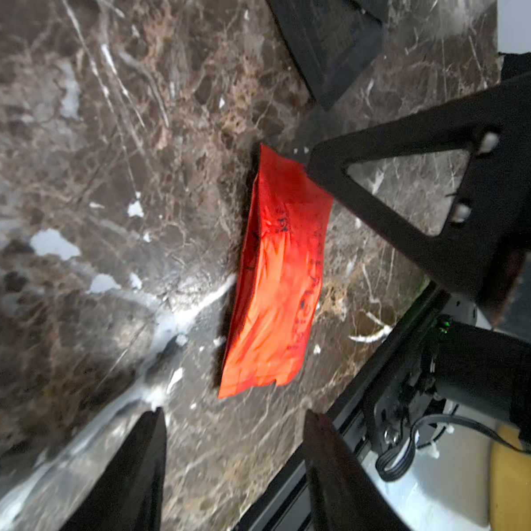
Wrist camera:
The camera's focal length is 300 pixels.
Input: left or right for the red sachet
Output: right
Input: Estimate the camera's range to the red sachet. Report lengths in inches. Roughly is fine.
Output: about 5 in
